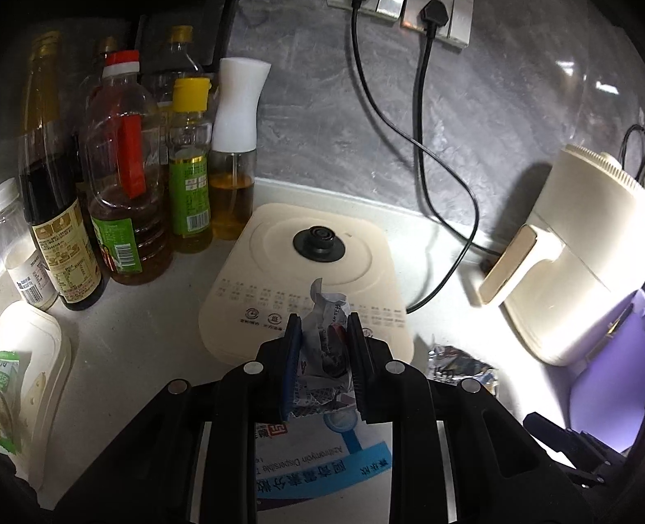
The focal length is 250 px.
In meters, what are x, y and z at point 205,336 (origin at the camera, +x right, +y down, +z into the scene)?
(-0.085, 0.054, 0.164)

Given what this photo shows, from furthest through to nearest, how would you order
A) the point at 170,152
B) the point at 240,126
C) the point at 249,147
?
the point at 249,147, the point at 240,126, the point at 170,152

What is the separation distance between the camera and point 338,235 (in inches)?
11.69

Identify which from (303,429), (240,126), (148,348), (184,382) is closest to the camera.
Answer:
(184,382)

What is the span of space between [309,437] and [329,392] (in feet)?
0.15

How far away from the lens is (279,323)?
185 millimetres

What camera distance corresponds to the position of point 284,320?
0.19m

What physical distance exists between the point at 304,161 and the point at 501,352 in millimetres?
349

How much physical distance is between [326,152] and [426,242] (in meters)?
0.20

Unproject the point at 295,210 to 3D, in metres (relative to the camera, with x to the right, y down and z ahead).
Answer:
(-0.035, -0.067, 0.322)

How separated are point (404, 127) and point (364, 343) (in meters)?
0.29

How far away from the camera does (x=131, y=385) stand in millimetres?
133

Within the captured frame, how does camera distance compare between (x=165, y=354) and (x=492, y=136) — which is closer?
(x=165, y=354)

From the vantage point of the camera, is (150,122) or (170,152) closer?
(150,122)

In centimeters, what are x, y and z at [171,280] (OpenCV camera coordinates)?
(-15.5, 2.0, 22.4)

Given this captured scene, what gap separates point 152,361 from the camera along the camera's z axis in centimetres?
15.6

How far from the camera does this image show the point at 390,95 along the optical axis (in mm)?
251

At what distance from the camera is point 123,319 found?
0.17 m

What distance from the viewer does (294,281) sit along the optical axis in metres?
0.22

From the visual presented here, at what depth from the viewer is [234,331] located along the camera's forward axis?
0.17m

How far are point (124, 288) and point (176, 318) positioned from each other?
0.08m

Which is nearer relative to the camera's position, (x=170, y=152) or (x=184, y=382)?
(x=184, y=382)

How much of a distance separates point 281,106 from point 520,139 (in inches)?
13.69
